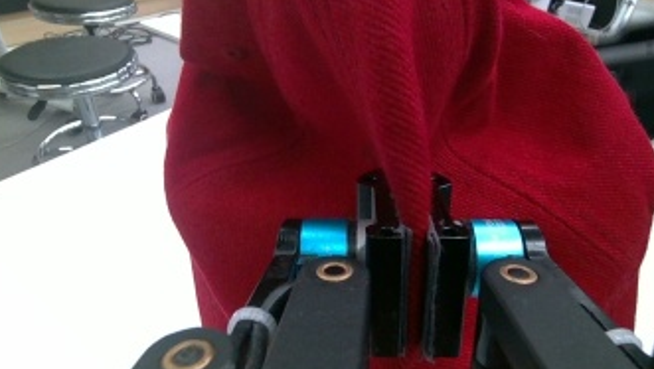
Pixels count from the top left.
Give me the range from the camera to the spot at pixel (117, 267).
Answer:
0.32 m
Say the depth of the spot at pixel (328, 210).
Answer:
0.12 m
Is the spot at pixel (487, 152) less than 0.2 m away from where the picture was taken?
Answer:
yes
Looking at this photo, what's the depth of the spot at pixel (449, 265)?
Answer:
0.08 m
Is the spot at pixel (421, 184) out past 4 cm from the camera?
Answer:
yes
